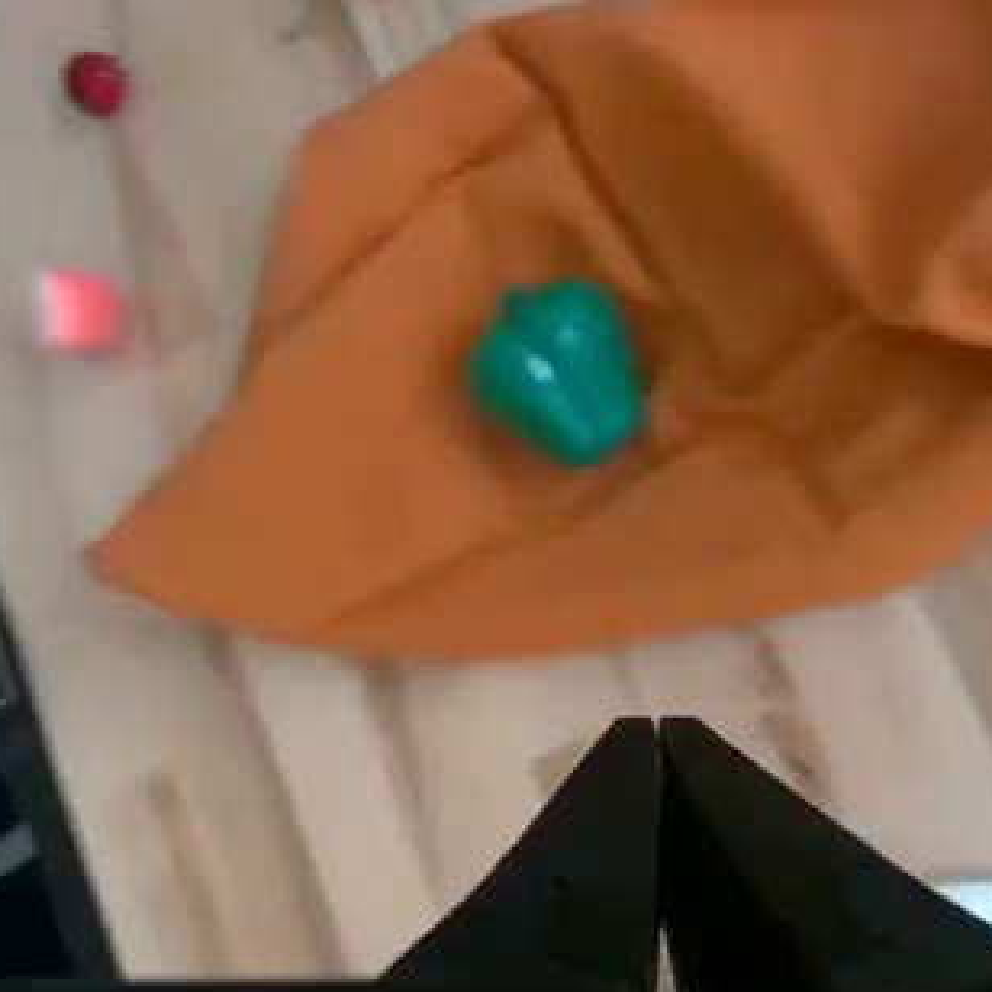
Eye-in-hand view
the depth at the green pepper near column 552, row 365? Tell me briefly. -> Estimated at 11.8 in.
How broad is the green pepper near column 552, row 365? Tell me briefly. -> About 1.9 in, judging by the image.
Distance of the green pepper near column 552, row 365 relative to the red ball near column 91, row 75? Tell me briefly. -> Close to 9.2 in.
